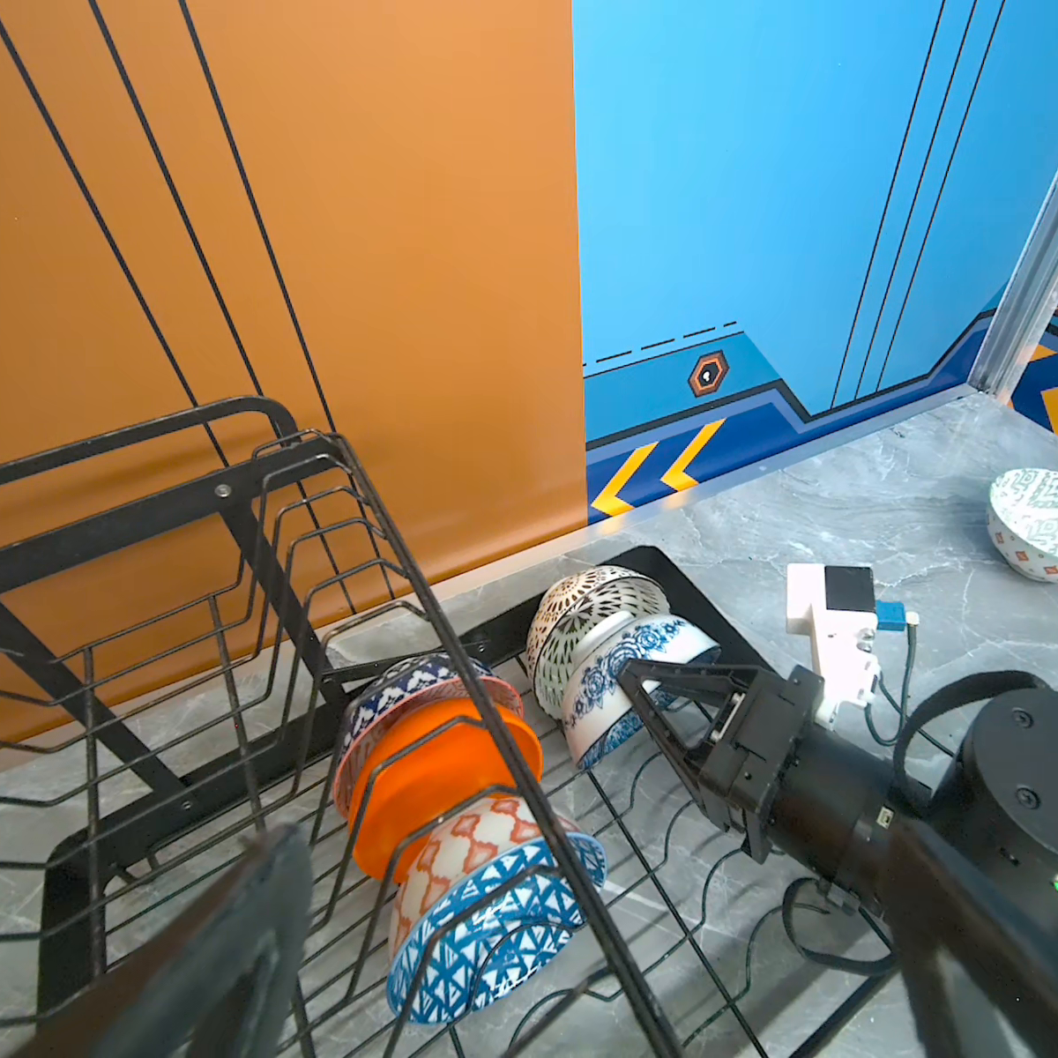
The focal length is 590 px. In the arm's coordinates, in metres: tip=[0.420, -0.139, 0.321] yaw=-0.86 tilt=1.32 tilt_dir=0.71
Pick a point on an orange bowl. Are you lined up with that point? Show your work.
Orange bowl: pixel (454, 765)
Spot straight below the gripper: (597, 971)
Error right in the image ≈ -0.078 m
Error up in the image ≈ 0.124 m
Image right, in the arm's axes = (cos(yaw), sin(yaw)) = (cos(-0.86), sin(-0.86)) = (0.652, -0.758)
Image up, in the arm's axes = (-sin(yaw), cos(yaw)) = (0.758, 0.652)
Move = error right × image right + error up × image up = -0.078 × (0.652, -0.758) + 0.124 × (0.758, 0.652) = (0.043, 0.140) m
Target = tip + move = (0.420, -0.139) + (0.043, 0.140) = (0.463, 0.001) m
Length of the move = √(0.043² + 0.140²) = 0.146 m
Lined up (within 0.02 m)? 0.146 ≥ 0.02, so no
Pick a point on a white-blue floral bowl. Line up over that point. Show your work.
White-blue floral bowl: pixel (600, 721)
Spot straight below the gripper: (597, 971)
Error right in the image ≈ 0.002 m
Error up in the image ≈ 0.145 m
Image right, in the arm's axes = (cos(yaw), sin(yaw)) = (cos(-0.86), sin(-0.86)) = (0.652, -0.758)
Image up, in the arm's axes = (-sin(yaw), cos(yaw)) = (0.758, 0.652)
Move = error right × image right + error up × image up = 0.002 × (0.652, -0.758) + 0.145 × (0.758, 0.652) = (0.111, 0.093) m
Target = tip + move = (0.420, -0.139) + (0.111, 0.093) = (0.531, -0.046) m
Length of the move = √(0.111² + 0.093²) = 0.145 m
Lined up to begin with (within 0.02 m)? 0.145 ≥ 0.02, so no
